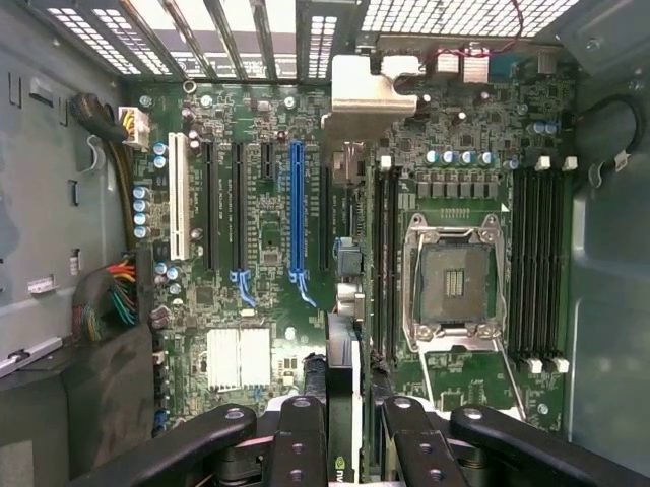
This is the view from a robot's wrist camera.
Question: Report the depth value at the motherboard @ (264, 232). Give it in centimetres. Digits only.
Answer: 29

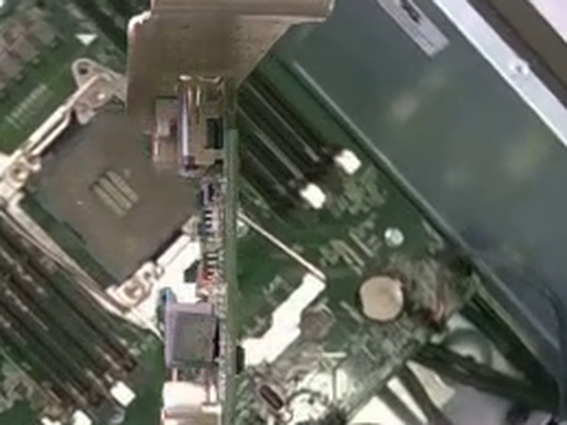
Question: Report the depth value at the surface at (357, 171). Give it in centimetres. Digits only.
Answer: 39

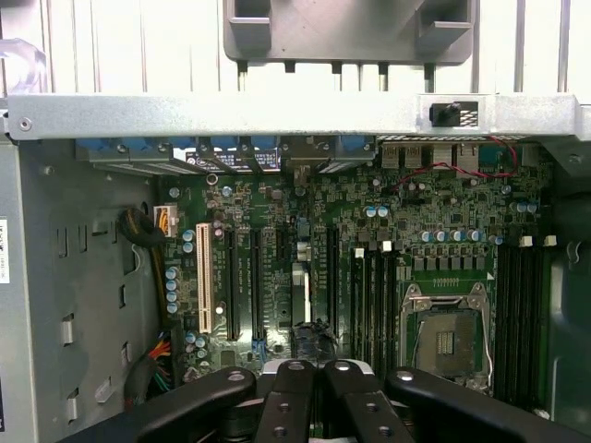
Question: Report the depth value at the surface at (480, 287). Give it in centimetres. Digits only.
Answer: 30

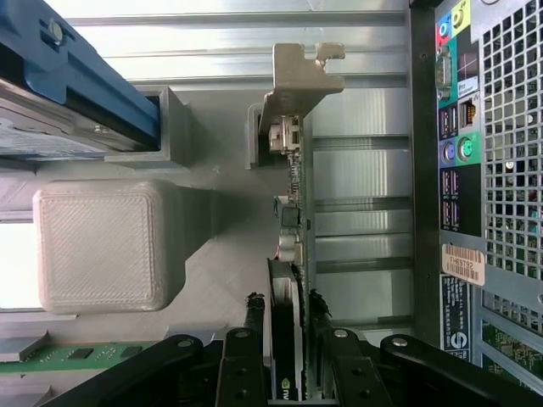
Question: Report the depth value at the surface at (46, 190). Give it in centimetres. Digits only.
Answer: 7

